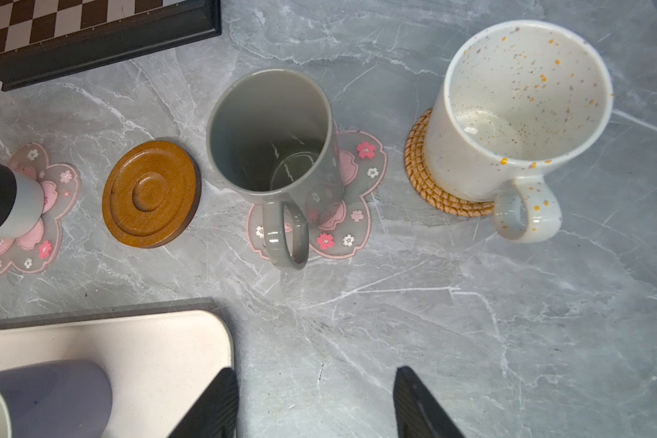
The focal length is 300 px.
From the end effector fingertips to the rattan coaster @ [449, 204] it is 212 millimeters.
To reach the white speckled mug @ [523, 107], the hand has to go right.
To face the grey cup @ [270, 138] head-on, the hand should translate 34 millimeters to the left and 29 millimeters up.
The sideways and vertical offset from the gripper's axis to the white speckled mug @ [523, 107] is 168 millimeters to the right and 52 millimeters up.
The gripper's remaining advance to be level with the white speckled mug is 181 millimeters.
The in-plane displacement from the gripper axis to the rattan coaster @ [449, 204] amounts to 121 millimeters to the right and 23 millimeters down.
